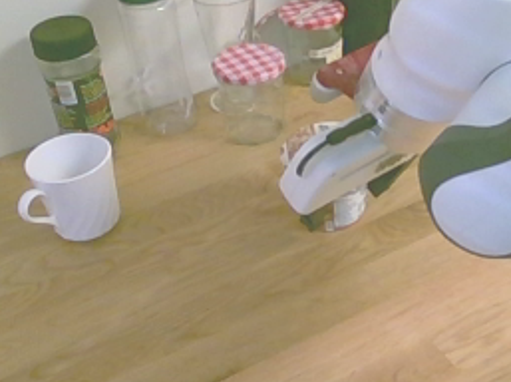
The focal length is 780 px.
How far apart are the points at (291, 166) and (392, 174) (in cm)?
17.1
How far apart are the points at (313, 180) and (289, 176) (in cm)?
2.9
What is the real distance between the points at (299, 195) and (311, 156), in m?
0.055
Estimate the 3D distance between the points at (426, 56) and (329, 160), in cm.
11.9
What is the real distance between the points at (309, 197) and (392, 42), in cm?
14.5
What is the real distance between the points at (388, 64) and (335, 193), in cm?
13.3
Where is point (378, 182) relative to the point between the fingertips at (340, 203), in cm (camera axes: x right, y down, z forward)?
3.8, -2.2, 0.5
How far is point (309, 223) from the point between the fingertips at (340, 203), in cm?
5.0
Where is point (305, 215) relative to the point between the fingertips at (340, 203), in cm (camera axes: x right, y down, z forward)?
-3.5, 1.0, -3.7
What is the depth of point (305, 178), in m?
0.620
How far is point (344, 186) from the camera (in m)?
0.657
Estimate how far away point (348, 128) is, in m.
0.601
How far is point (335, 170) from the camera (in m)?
0.604
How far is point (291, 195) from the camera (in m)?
0.644
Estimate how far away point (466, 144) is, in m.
0.465
